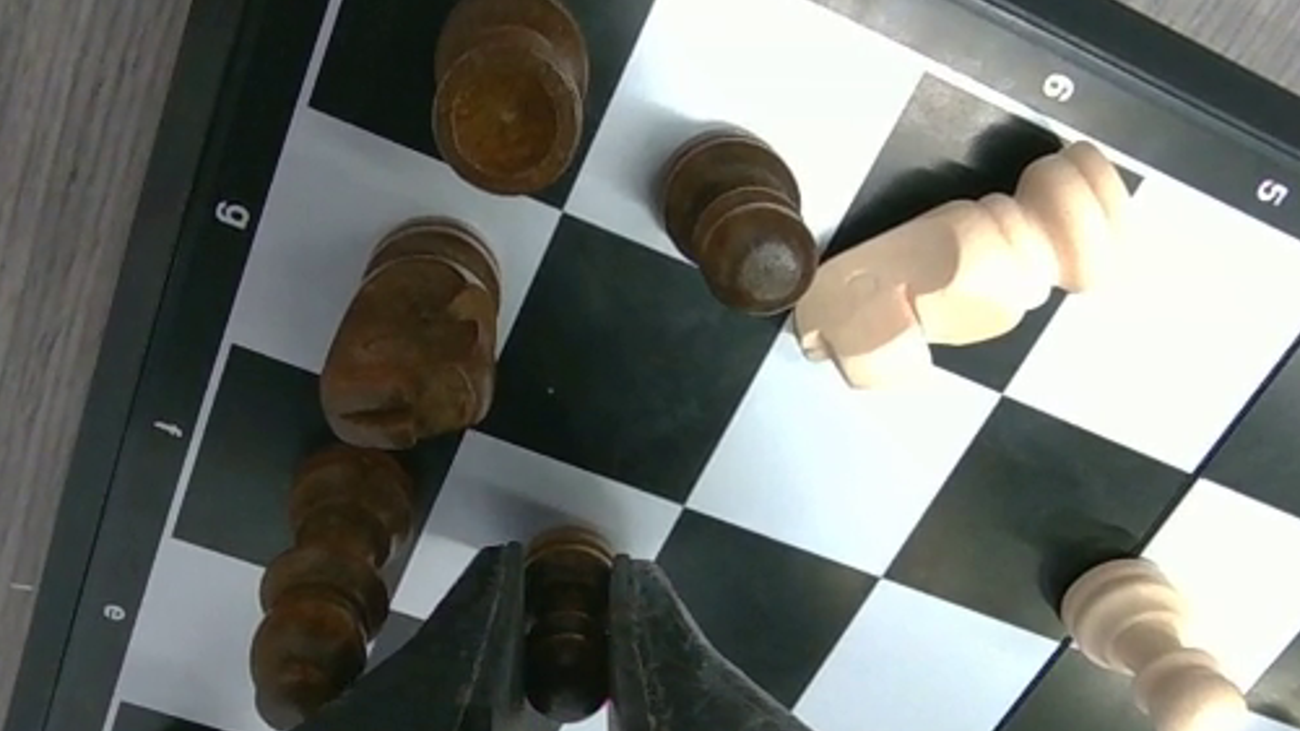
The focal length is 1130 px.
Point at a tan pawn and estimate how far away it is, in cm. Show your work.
Position in the image: (1127, 612)
Endpoints: (1085, 576), (1234, 729)
Apparent size = √((1234 - 1085)² + (729 - 576)²) = 214 px
Real size ≈ 2.7 cm
Distance from the camera = focal length · real size / apparent size = 1130 · 2.7 / 214 = 14.3 cm
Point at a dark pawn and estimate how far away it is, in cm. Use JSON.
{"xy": [737, 225], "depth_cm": 11.2}
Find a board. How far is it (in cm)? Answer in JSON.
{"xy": [1272, 417], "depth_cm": 15.1}
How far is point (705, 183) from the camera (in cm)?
12.3
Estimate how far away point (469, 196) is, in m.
0.133
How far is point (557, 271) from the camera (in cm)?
13.8
